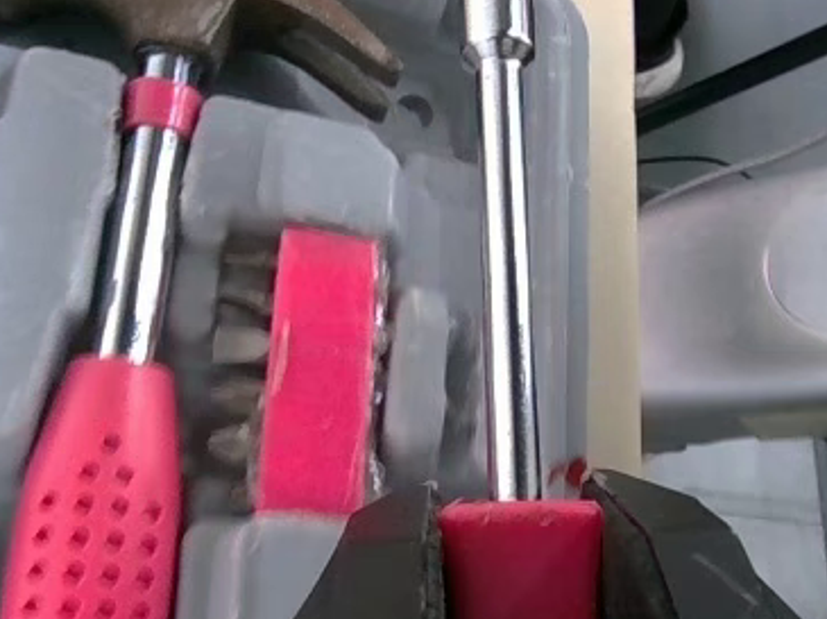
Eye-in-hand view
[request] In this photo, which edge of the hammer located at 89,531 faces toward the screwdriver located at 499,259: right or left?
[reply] right
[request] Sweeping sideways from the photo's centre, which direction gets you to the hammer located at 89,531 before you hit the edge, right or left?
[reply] left
